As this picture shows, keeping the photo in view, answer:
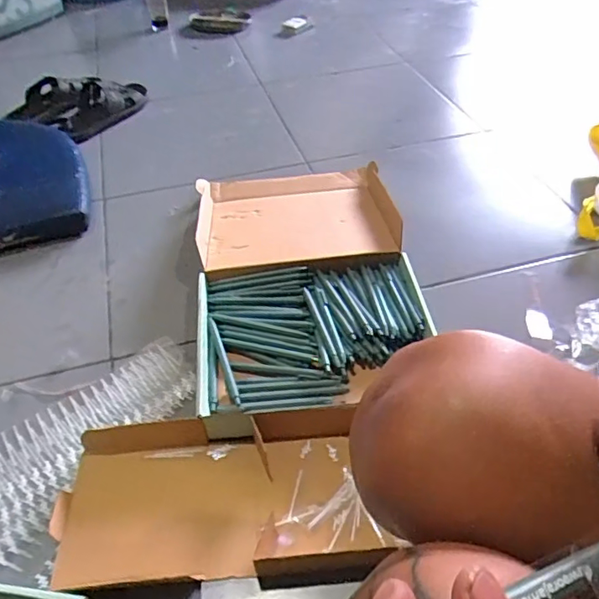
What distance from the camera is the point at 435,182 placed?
0.988 m

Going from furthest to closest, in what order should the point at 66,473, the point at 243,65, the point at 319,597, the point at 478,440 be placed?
the point at 243,65, the point at 66,473, the point at 319,597, the point at 478,440

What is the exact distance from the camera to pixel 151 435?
1.992 ft

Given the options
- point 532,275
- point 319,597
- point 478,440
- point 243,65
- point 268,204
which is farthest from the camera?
point 243,65

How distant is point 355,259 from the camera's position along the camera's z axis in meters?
0.779

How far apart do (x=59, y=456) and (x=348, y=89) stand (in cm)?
102.6

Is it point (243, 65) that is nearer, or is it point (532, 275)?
point (532, 275)

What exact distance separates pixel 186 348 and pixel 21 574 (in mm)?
313

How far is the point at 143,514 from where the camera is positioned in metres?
0.575

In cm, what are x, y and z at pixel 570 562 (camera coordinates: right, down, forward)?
(8.6, 8.4, 17.0)

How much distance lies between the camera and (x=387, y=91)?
127.5cm

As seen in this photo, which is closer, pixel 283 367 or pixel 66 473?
pixel 66 473

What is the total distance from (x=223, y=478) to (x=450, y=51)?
57.95 inches

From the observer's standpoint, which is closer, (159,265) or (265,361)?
(265,361)

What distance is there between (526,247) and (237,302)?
0.590m

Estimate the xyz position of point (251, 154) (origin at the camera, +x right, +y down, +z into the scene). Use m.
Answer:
(-0.109, -0.328, 1.208)

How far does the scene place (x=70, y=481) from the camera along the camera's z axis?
0.598 metres

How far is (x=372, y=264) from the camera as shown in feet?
2.526

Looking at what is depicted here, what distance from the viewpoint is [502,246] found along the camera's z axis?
101.6 centimetres

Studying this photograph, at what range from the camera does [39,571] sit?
538 mm

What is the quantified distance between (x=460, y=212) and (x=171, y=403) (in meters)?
0.640

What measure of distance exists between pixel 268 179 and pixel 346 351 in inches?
17.70

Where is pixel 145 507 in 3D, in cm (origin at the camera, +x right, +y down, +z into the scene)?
(-16.8, 22.7, 58.0)
